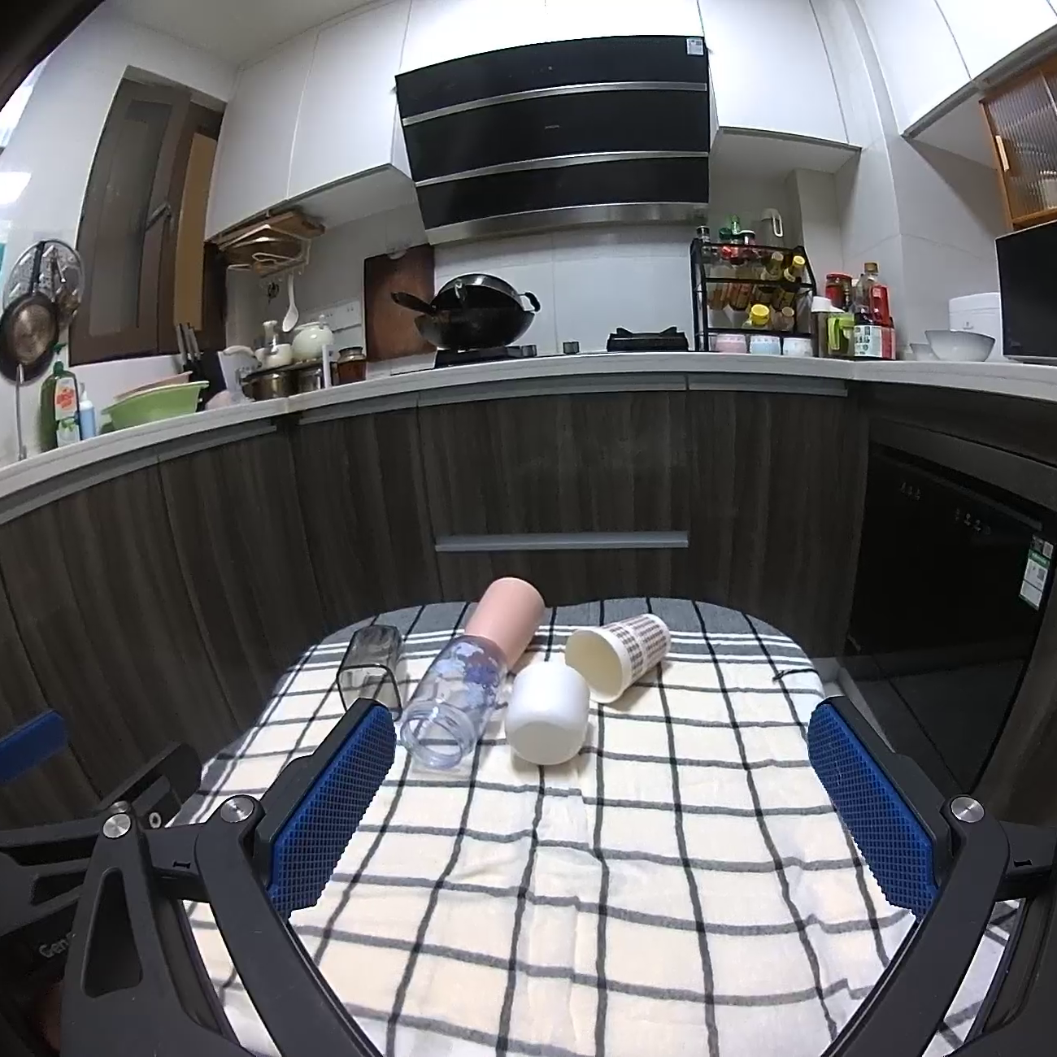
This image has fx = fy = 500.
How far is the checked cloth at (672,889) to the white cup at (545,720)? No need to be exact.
6 inches
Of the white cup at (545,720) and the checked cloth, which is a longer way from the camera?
The white cup
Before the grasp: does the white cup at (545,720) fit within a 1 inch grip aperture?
Nope
